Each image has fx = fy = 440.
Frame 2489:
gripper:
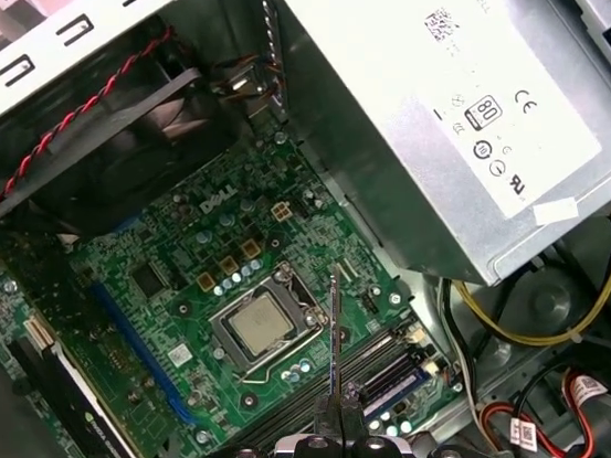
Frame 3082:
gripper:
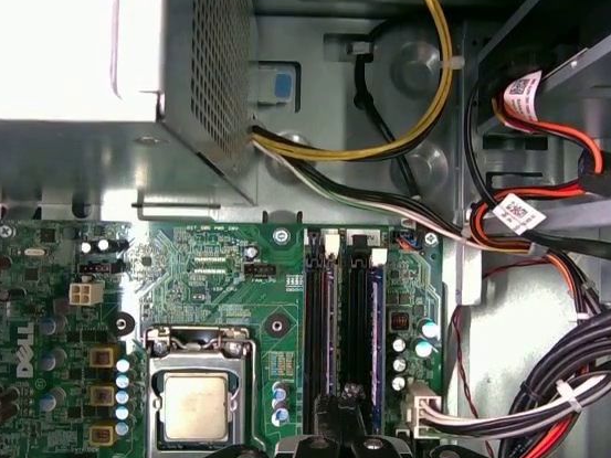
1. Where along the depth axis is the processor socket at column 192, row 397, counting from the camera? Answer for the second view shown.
I'd estimate 20.5 cm.
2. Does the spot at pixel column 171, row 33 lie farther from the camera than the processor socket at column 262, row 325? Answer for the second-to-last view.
nope
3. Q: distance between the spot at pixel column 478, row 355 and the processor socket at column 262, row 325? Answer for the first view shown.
15.0 cm or so.
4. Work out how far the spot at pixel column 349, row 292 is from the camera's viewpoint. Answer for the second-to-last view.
Somewhere near 29.1 cm.
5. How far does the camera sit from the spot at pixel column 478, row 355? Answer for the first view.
It's about 29.5 cm away.
